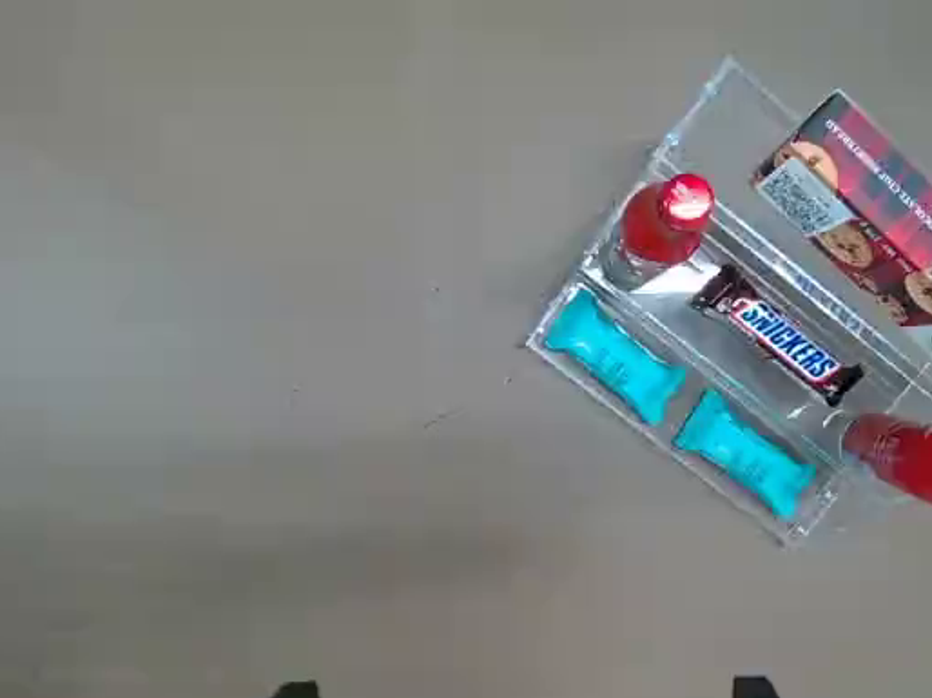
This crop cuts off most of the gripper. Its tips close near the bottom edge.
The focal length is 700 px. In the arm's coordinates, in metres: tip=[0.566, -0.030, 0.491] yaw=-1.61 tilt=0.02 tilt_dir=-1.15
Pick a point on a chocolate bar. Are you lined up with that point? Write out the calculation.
Chocolate bar: at (778, 345)
Going straight down, the gripper lands at: (552, 442)
Gap right in the picture ≈ 0.175 m
Gap up in the picture ≈ 0.084 m
Picture right, in the arm's axes = (cos(yaw), sin(yaw)) = (cos(-1.61), sin(-1.61)) = (-0.039, -0.999)
Picture up, in the arm's axes = (-sin(yaw), cos(yaw)) = (0.999, -0.039)
Move = gap right × picture right + gap up × picture up = 0.175 × (-0.039, -0.999) + 0.084 × (0.999, -0.039) = (0.077, -0.178) m
Goal = tip + move = (0.566, -0.030) + (0.077, -0.178) = (0.643, -0.208) m
Distance to move = √(0.077² + (-0.178)²) = 0.194 m
Lined up (within 0.02 m)? 0.194 ≥ 0.02, so no
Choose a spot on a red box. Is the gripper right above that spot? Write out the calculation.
Red box: at (931, 252)
Going straight down, the gripper lands at: (552, 442)
Gap right in the picture ≈ 0.217 m
Gap up in the picture ≈ 0.132 m
Picture right, in the arm's axes = (cos(yaw), sin(yaw)) = (cos(-1.61), sin(-1.61)) = (-0.039, -0.999)
Picture up, in the arm's axes = (-sin(yaw), cos(yaw)) = (0.999, -0.039)
Move = gap right × picture right + gap up × picture up = 0.217 × (-0.039, -0.999) + 0.132 × (0.999, -0.039) = (0.123, -0.222) m
Goal = tip + move = (0.566, -0.030) + (0.123, -0.222) = (0.689, -0.252) m
Distance to move = √(0.123² + (-0.222)²) = 0.254 m
Lined up (within 0.02 m)? 0.254 ≥ 0.02, so no
